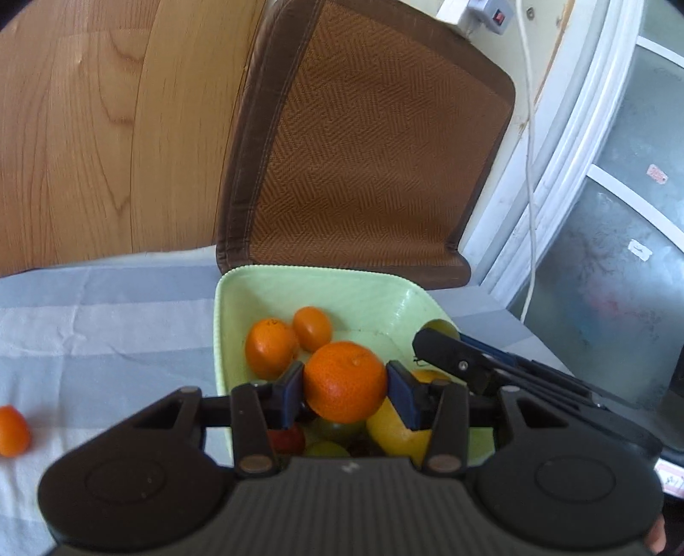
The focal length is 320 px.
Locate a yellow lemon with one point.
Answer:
(400,434)

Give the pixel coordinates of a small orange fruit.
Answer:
(13,430)

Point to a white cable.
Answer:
(530, 128)

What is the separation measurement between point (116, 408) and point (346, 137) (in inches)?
11.82

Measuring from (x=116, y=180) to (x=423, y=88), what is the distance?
1.032ft

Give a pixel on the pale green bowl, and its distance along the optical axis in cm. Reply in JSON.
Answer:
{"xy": [334, 285], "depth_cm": 25.2}

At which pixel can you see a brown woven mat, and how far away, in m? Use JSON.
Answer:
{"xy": [364, 146], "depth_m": 0.305}

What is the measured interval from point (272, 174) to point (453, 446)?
27.8cm

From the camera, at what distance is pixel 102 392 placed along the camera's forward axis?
0.493ft

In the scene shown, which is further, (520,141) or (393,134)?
(520,141)

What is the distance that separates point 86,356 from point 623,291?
619mm

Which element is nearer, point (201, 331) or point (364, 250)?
point (201, 331)

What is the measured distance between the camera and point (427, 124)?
1.049ft

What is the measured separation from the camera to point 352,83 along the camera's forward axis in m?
0.24

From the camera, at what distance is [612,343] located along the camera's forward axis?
36.2cm

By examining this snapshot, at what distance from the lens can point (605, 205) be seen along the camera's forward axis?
0.35 meters

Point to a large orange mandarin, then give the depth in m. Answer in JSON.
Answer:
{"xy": [344, 381], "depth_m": 0.134}

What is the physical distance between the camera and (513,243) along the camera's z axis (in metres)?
0.51

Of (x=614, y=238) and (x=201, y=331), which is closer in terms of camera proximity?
(x=201, y=331)

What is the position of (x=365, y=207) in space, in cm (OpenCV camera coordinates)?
(1.8, -10.1, 36.6)

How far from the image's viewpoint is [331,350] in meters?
0.15

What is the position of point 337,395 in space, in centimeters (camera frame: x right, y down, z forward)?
(-0.5, 4.4, 13.2)

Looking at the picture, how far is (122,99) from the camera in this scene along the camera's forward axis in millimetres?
171
